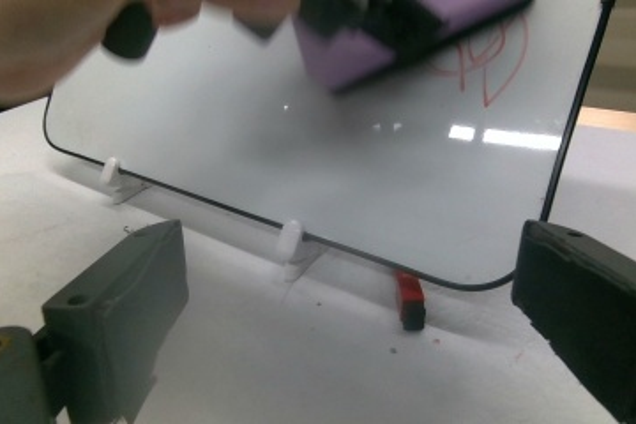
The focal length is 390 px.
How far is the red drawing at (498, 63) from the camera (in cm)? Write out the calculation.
Real span ≈ 2.7 cm
Edges: (474, 39), (512, 78)
Span in the image = sqrt((512 - 474)^2 + (78 - 39)^2) = 54 px
Distance from the camera = focal length * real span / span in the image = 390 * 2.7 / 54 = 19.5 cm
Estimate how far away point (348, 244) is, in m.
0.20
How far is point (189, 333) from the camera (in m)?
0.20
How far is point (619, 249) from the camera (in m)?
0.22
